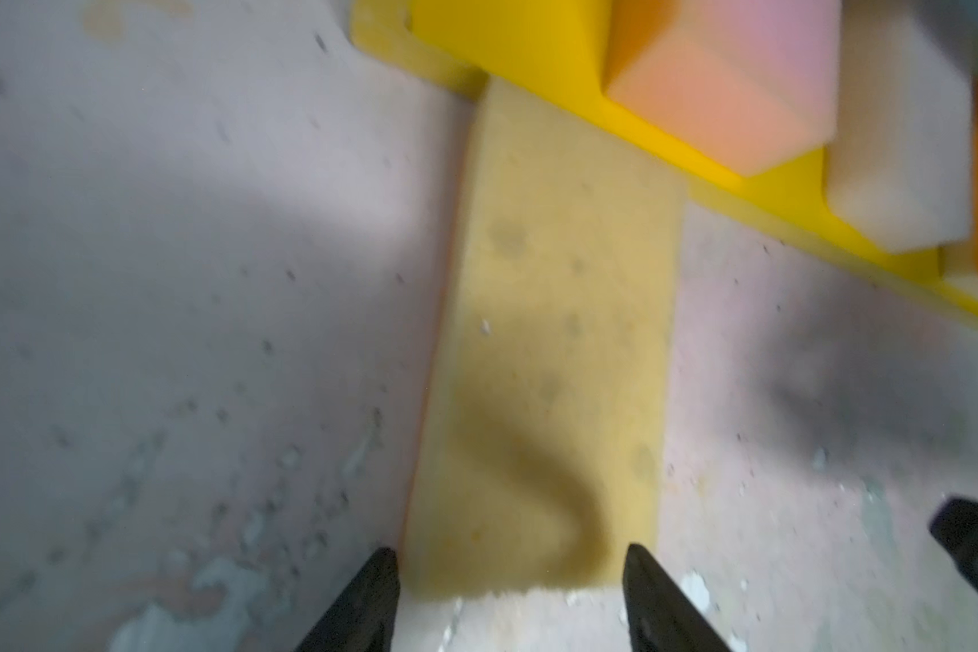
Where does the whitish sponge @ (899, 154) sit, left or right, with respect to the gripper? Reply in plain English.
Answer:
Relative to my fingers, the whitish sponge @ (899, 154) is on my right.
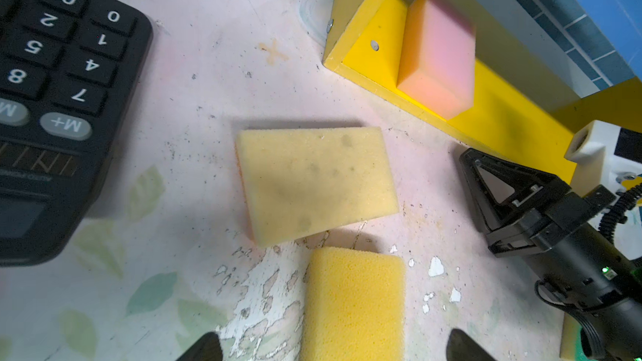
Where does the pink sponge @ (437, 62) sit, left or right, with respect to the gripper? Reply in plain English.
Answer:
Relative to my fingers, the pink sponge @ (437, 62) is on my right.
